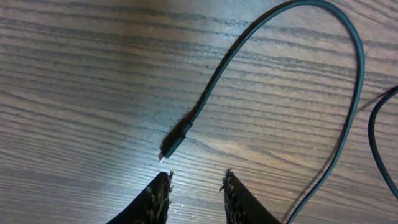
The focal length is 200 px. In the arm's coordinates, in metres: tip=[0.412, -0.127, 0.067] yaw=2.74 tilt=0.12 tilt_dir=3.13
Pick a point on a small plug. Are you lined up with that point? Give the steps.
Small plug: at (174, 144)
Spot straight below the gripper: (188, 118)
Gap right in the image ≈ -0.012 m
Gap up in the image ≈ -0.023 m
Image right, in the arm's axes = (cos(yaw), sin(yaw)) = (cos(2.74), sin(2.74)) = (-0.920, 0.391)
Image up, in the arm's axes = (-sin(yaw), cos(yaw)) = (-0.391, -0.920)
Move = gap right × image right + gap up × image up = -0.012 × (-0.920, 0.391) + (-0.023) × (-0.391, -0.920) = (0.020, 0.016) m
Target = tip + move = (0.412, -0.127) + (0.020, 0.016) = (0.432, -0.111) m
Length of the move = √(0.020² + 0.016²) = 0.026 m
Lined up (within 0.02 m)? 0.026 ≥ 0.02, so no
